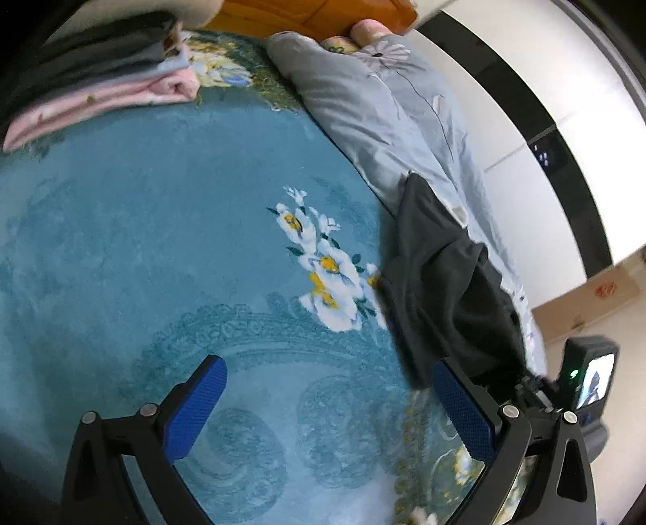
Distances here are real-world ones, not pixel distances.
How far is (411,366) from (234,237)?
0.873ft

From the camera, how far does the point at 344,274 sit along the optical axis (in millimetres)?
298

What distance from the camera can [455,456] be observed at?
0.289 metres

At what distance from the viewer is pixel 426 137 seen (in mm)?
646

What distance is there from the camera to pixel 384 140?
422 mm

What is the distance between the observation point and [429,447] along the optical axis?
0.267 m

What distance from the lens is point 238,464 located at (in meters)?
0.140

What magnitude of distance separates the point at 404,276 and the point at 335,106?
1.128ft

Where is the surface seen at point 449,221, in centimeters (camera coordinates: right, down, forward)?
(23.1, -11.4, 41.4)

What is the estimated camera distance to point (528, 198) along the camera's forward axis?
1.078 m

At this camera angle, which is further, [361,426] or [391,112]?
[391,112]

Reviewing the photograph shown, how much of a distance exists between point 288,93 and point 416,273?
1.532 feet

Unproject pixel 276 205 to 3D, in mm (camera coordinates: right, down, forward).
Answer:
(-58, -90, 276)

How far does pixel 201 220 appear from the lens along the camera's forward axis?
8.16 inches

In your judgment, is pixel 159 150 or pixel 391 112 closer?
pixel 159 150

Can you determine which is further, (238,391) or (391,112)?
(391,112)

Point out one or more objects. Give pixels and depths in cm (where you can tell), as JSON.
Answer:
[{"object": "grey quilt", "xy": [384, 105], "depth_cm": 40.6}, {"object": "blue blanket", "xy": [161, 250], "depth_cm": 17.2}, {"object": "wooden headboard", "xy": [306, 15]}]

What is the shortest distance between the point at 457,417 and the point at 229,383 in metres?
0.155
